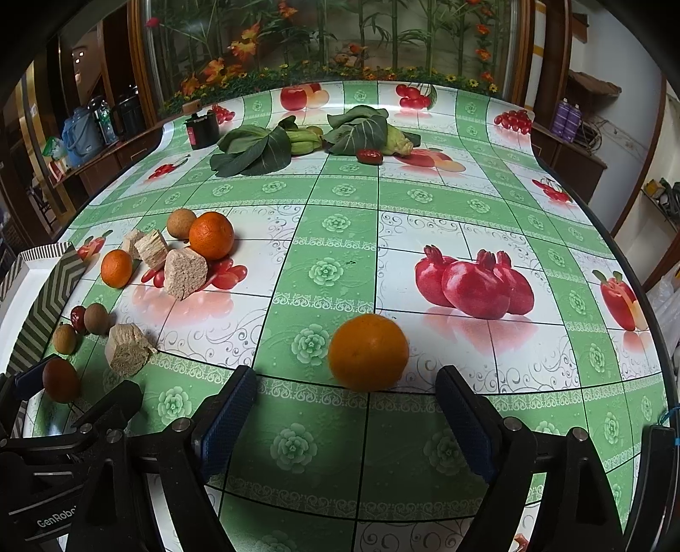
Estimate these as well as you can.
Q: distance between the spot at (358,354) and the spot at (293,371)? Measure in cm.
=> 4.0 cm
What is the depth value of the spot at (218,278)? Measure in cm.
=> 15.7 cm
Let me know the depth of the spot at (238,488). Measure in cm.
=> 8.6 cm
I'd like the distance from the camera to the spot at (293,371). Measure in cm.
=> 12.1 cm
